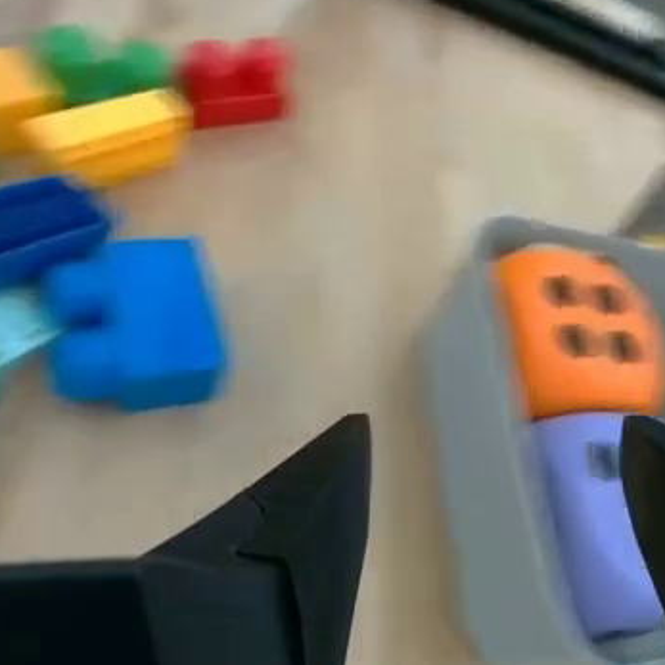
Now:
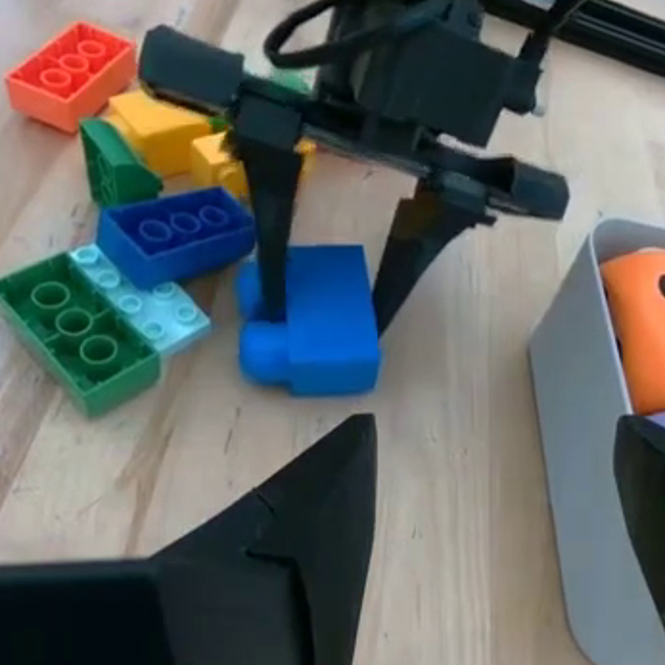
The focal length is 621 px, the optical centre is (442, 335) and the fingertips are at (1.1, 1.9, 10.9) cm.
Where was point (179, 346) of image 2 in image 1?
[17, 363]
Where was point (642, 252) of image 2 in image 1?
[531, 248]
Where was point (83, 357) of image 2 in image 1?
out of view
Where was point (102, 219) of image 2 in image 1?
out of view
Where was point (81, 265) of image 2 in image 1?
out of view
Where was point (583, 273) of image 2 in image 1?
[470, 273]
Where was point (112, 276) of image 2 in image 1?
out of view
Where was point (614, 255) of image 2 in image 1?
[502, 253]
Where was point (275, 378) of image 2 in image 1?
[103, 393]
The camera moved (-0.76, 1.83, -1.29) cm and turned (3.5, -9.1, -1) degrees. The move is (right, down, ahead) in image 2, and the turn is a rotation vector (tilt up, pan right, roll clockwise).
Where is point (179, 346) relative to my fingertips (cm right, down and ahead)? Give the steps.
In image 1: (17, 363)
Lens distortion: small
With the camera's turn undone = (17, 363) rotated by (-3.5, 9.1, 1) degrees = (147, 391)
Shift in y = 391 − 346 = 45 px
Pixels from centre = 391 − 335 = 56 px
Depth = (focal length × move down − pixels from centre × move ahead) ÷ shift = (621 × 1.83 − 56 × (-1.29)) ÷ 45 = (1136.43 − (-72.24)) ÷ 45 = 1208.67 ÷ 45 = 26.9 cm
Right of the camera = (x − centre x) × depth ÷ focal length = (179 − 442) × 26.9 ÷ 621 = -11.4 cm
Down from the camera = (y − centre y) × depth ÷ focal length = (346 − 335) × 26.9 ÷ 621 = 0.5 cm
Offset = (right, down, depth) − fingertips = (-11.4, 0.5, 26.9) − (1.1, 1.9, 10.9) = (-12.5, -1.4, 16.0) cm
Would the fingertips close on that exact spot? no
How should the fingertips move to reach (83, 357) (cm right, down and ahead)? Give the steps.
In image 1: out of view, so can't triangulate
Depth by eye ≈ 23.8 cm
Right of the camera ≈ -13.9 cm
Down from the camera ≈ 0.9 cm
Offset = (right, down, depth) − fingertips = (-13.9, 0.9, 23.8) − (1.1, 1.9, 10.9) = (-15.0, -1.0, 12.9) cm
Would the fingertips close on that exact spot? no
